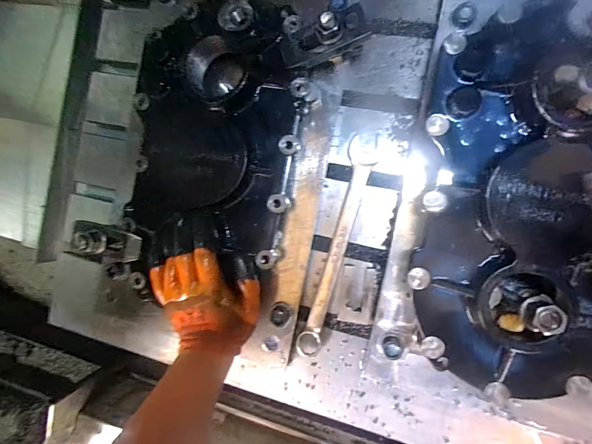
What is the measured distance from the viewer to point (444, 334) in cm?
37.4

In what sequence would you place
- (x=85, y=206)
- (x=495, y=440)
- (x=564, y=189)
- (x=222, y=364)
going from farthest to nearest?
(x=85, y=206)
(x=495, y=440)
(x=222, y=364)
(x=564, y=189)

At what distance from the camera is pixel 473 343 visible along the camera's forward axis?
365mm

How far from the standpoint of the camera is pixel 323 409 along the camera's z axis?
476 millimetres

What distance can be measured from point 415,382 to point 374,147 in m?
0.30

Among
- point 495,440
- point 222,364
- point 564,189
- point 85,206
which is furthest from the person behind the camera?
point 85,206

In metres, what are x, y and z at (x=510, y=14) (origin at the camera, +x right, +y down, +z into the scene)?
(0.222, -0.215, 0.352)

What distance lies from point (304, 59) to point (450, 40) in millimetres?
165

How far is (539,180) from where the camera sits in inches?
13.21

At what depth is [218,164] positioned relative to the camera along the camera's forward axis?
402 millimetres

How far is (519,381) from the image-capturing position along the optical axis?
0.36 m

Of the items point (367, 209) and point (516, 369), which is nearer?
point (516, 369)

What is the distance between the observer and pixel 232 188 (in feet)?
1.30

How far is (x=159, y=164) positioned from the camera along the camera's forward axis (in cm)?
40.3

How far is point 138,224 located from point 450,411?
46.3 centimetres

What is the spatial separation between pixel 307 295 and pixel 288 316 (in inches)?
1.55

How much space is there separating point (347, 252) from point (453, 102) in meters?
0.22

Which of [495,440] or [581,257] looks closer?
[581,257]

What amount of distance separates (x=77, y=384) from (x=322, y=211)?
1.825 ft

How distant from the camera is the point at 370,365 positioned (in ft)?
1.43

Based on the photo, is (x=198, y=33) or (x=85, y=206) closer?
(x=198, y=33)

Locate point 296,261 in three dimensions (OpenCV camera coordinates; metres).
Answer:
(0.000, 0.051, 0.450)

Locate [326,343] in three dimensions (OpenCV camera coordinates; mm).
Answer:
(40, 162, 467)
